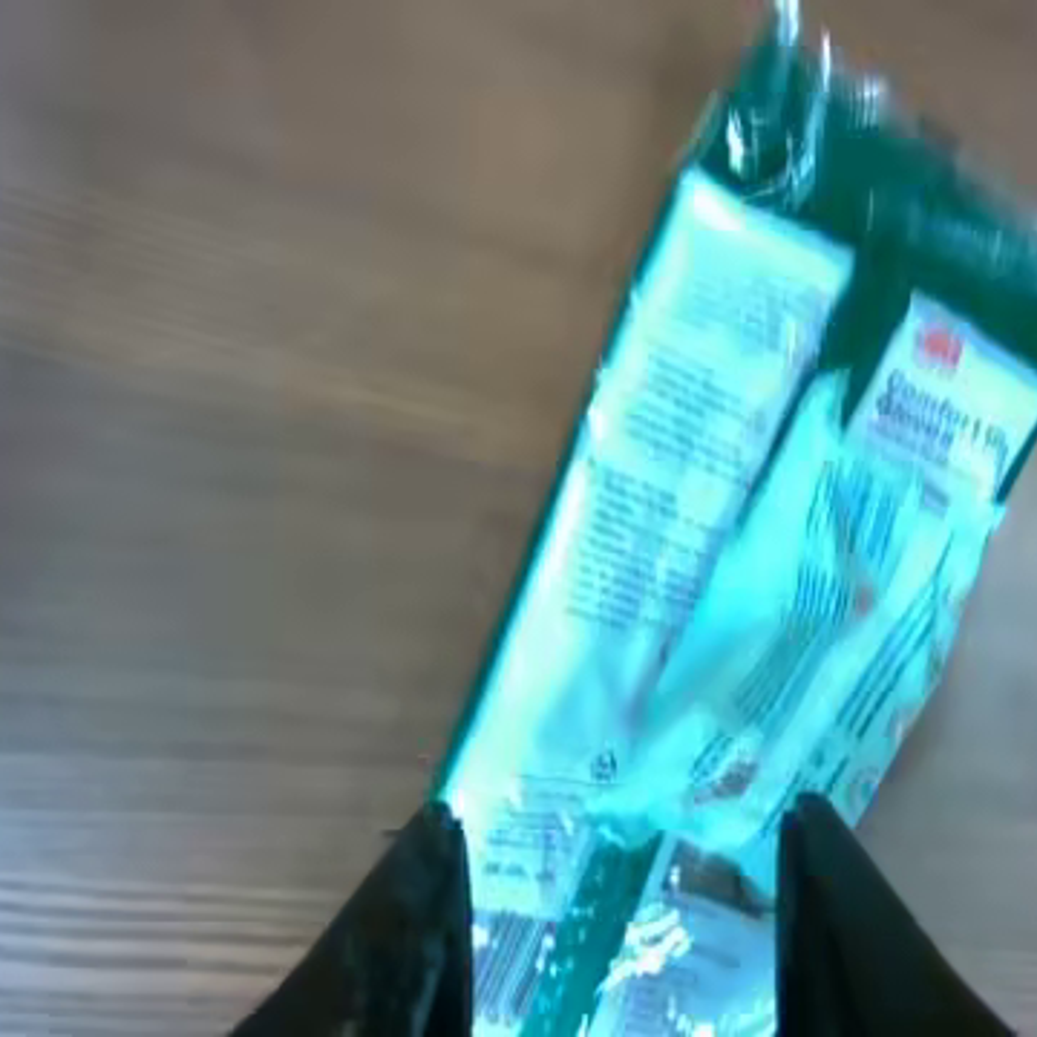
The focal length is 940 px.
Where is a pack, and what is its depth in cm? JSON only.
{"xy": [767, 494], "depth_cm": 24.0}
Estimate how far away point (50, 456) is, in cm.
20.7
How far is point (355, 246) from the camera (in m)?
0.222
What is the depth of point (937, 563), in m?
0.242
